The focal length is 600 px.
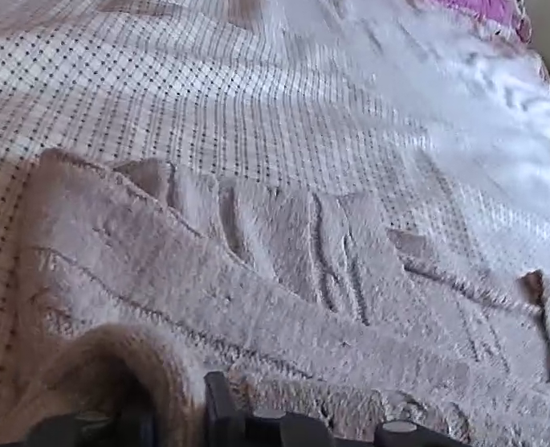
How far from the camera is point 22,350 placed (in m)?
0.158

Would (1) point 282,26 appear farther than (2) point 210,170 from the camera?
Yes

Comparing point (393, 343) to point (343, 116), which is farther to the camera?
point (343, 116)

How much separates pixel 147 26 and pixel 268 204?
185mm

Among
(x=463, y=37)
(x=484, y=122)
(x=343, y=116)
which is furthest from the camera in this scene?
(x=463, y=37)

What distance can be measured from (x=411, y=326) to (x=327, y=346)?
0.242 ft

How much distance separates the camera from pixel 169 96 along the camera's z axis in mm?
354

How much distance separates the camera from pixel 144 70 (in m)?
0.345

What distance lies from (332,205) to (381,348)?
100 mm

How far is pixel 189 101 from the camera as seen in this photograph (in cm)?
36.5

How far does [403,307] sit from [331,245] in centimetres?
4.8

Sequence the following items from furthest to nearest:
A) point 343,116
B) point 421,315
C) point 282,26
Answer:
point 282,26, point 343,116, point 421,315

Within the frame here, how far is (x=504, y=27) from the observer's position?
5.595ft

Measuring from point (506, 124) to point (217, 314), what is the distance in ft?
2.475

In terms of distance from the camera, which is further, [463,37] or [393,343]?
[463,37]

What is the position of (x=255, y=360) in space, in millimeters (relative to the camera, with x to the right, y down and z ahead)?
(-6, 46, 199)

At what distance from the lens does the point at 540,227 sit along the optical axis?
0.519 metres

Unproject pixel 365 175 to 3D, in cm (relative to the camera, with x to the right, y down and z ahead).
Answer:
(6.3, -3.3, 40.9)

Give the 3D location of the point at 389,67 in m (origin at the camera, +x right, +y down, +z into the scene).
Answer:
(0.143, -0.190, 0.709)

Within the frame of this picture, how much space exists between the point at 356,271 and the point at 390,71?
46.0cm

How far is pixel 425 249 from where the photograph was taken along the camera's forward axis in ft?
1.153

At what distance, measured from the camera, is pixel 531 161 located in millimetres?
742

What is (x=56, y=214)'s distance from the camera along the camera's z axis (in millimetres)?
197
